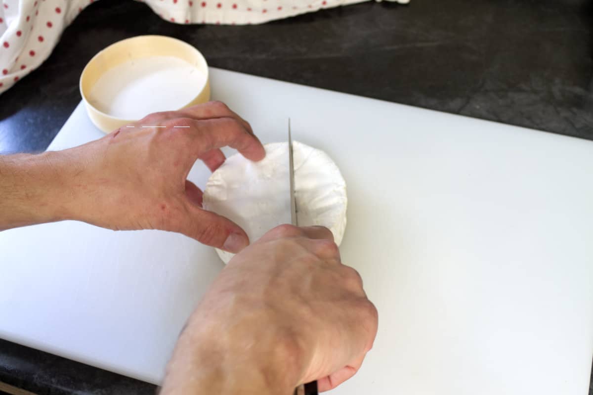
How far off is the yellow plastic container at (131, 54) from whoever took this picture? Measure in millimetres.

612mm

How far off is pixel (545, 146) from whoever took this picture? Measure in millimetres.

574mm

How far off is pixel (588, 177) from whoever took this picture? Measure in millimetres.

561mm

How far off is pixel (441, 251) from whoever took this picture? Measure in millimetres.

525mm

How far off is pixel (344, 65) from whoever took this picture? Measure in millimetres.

689mm

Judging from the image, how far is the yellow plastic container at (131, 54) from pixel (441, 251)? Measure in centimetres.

32.7cm

